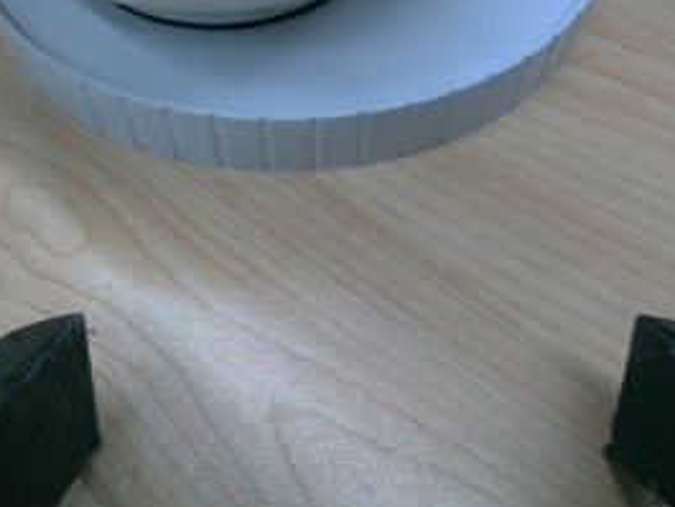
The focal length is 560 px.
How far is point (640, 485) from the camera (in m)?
0.092
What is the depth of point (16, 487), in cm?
6.5
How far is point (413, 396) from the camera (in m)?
0.100
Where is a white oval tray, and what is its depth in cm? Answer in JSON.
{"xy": [352, 85], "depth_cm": 11.8}
